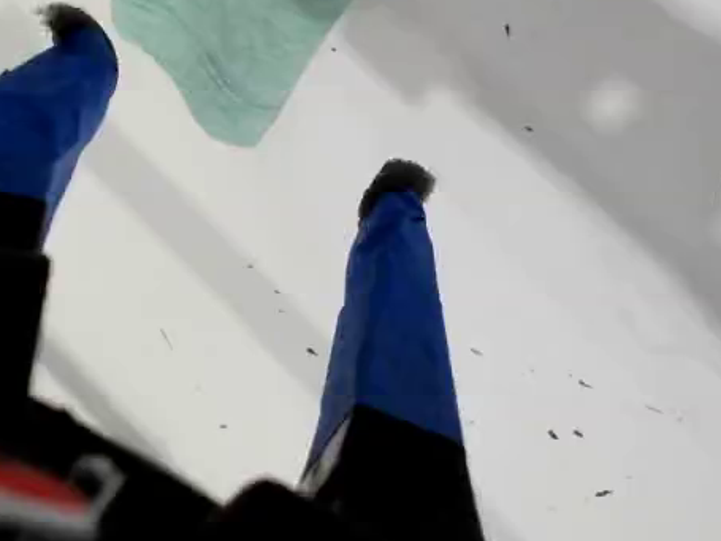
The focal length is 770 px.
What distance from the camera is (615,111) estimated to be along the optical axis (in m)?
0.173

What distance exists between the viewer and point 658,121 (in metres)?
0.170

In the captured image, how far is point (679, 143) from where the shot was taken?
17.0 cm

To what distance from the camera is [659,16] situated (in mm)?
158

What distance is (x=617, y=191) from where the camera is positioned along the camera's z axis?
0.602 feet
